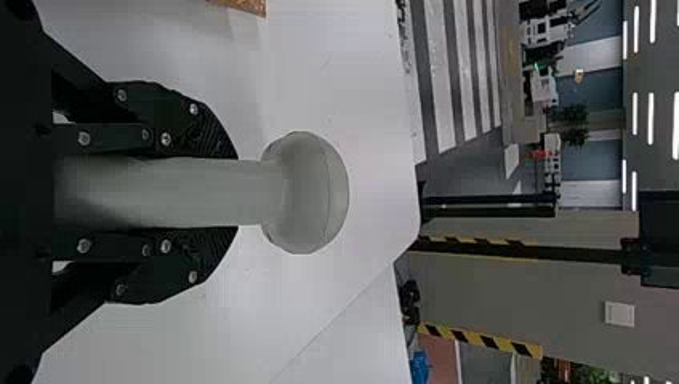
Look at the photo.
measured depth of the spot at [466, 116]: 389 cm
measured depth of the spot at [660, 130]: 748 cm
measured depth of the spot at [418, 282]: 245 cm
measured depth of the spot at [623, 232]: 211 cm
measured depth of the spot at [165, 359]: 22 cm
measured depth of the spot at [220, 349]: 26 cm
